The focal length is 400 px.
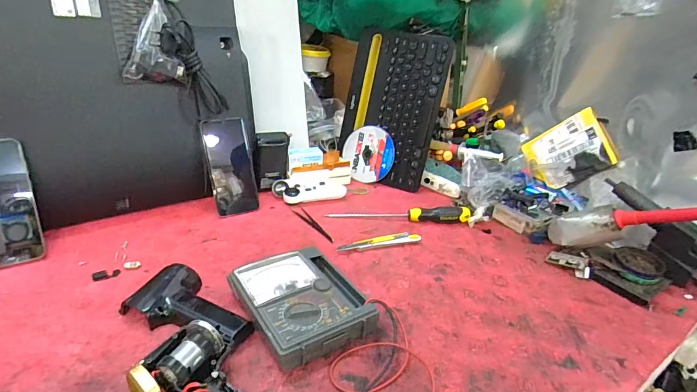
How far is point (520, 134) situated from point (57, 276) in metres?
0.819

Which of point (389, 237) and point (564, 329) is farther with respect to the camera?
point (389, 237)

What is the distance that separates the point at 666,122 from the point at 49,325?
854 millimetres

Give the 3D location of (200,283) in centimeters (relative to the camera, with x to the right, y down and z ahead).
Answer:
(-18.7, 11.0, 51.0)

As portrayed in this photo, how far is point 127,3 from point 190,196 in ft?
0.991

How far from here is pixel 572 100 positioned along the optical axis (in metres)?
0.724

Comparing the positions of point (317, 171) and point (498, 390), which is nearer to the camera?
point (498, 390)

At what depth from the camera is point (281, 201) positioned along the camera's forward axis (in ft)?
2.369

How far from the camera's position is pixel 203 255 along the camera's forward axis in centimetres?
57.1

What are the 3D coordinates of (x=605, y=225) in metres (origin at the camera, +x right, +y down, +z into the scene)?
(0.363, 0.042, 0.568)

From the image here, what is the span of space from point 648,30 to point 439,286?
1.646 ft

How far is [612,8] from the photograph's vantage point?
0.652 metres

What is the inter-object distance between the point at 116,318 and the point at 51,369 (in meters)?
0.078

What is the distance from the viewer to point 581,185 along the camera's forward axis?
2.401 feet

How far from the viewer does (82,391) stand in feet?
1.216

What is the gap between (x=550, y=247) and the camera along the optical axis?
0.636 m

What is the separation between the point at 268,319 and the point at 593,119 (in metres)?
0.617

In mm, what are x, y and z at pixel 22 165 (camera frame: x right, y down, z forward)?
(-422, -39, 521)

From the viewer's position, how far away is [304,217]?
68.3 centimetres

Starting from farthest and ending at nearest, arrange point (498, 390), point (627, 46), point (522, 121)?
point (522, 121) → point (627, 46) → point (498, 390)

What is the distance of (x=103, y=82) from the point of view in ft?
1.904

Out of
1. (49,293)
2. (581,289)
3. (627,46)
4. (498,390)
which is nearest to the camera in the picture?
(498,390)

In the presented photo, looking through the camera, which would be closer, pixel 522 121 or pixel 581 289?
pixel 581 289
